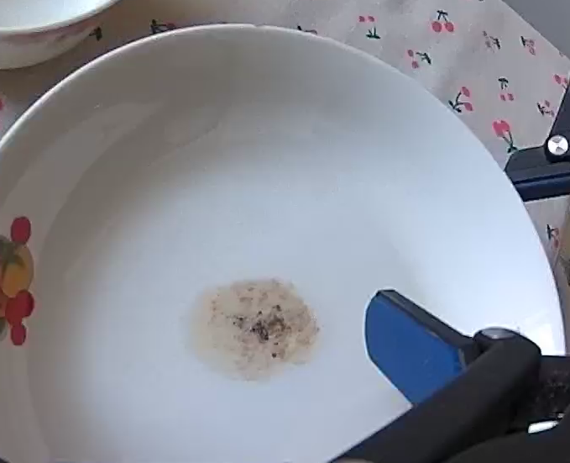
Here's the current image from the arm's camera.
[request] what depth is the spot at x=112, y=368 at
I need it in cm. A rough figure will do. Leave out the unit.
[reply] 15
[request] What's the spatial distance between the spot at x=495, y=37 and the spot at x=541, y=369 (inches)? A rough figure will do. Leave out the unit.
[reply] 10
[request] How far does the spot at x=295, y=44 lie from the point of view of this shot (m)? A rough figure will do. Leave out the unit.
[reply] 0.17
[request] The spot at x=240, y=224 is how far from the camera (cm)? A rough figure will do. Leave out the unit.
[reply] 17
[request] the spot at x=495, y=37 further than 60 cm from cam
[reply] Nope
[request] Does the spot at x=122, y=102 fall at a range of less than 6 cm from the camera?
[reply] Nope
